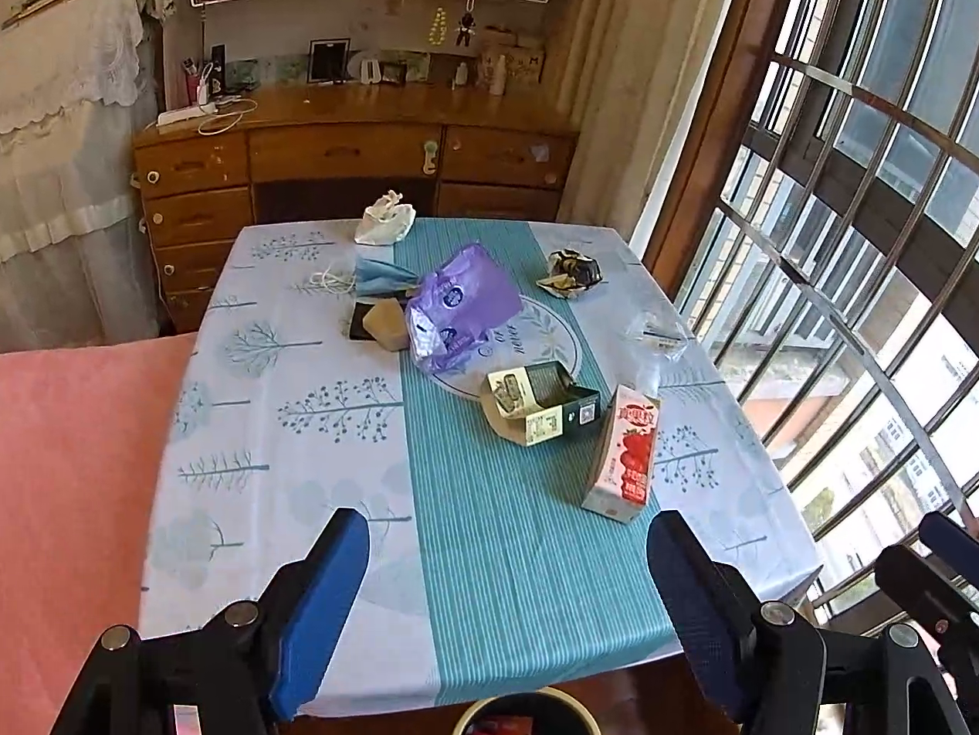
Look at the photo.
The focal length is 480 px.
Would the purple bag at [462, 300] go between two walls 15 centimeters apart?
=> Yep
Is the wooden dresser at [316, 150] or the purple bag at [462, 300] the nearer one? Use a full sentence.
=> Of the wooden dresser at [316, 150] and the purple bag at [462, 300], nearest the camera position is the purple bag.
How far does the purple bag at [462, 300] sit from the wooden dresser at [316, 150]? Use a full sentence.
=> The Euclidean distance from the wooden dresser at [316, 150] to the purple bag at [462, 300] measures 80.4 centimeters.
